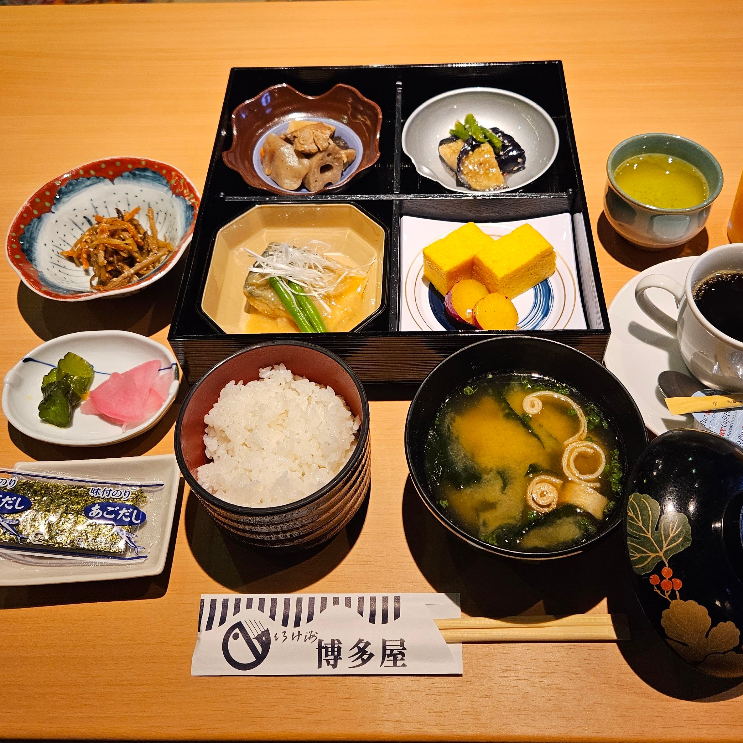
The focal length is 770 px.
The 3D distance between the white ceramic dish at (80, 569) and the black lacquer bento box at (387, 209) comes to 255 mm.
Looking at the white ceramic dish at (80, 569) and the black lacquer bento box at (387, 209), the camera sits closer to the white ceramic dish.
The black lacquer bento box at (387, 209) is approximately 242 mm in width.
